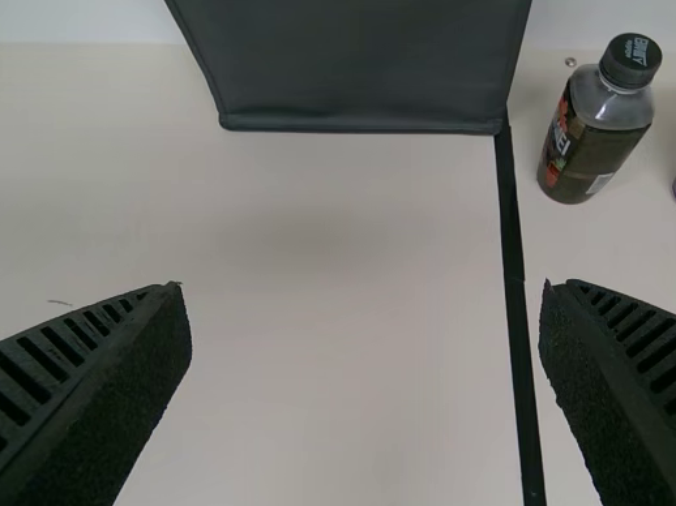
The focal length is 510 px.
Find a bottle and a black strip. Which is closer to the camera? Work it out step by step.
Bottle: pixel (604, 107), depth ≈ 39.6 cm
Black strip: pixel (509, 211), depth ≈ 50.7 cm
Compare the depths: 39.6 < 50.7
Closer: bottle
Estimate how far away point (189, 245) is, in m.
0.483
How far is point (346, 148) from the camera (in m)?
0.536
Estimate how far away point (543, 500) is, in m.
0.397
